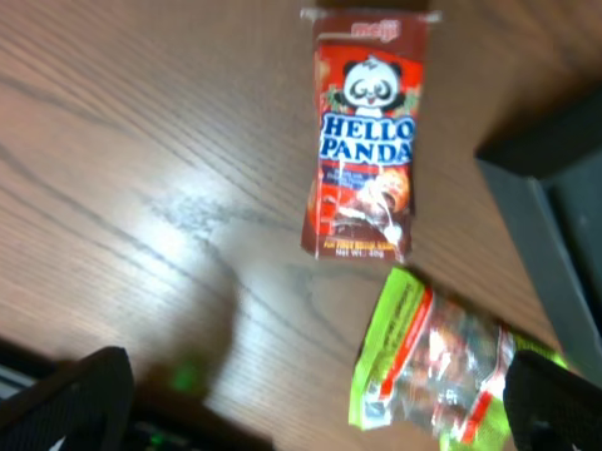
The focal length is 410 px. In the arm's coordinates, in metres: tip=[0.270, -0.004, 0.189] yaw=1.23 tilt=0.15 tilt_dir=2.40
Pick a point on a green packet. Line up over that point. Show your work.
Green packet: pixel (439, 348)
Where the gripper would land: (296, 185)
Gap right in the image ≈ 0.105 m
Gap up in the image ≈ -0.117 m
Image right, in the arm's axes = (cos(yaw), sin(yaw)) = (cos(1.23), sin(1.23)) = (0.334, 0.942)
Image up, in the arm's axes = (-sin(yaw), cos(yaw)) = (-0.942, 0.334)
Move = gap right × image right + gap up × image up = 0.105 × (0.334, 0.942) + (-0.117) × (-0.942, 0.334) = (0.145, 0.060) m
Target = tip + move = (0.270, -0.004) + (0.145, 0.060) = (0.415, 0.056) m
Distance to move = √(0.145² + 0.060²) = 0.157 m
Lined up to begin with (within 0.02 m)? 0.157 ≥ 0.02, so no
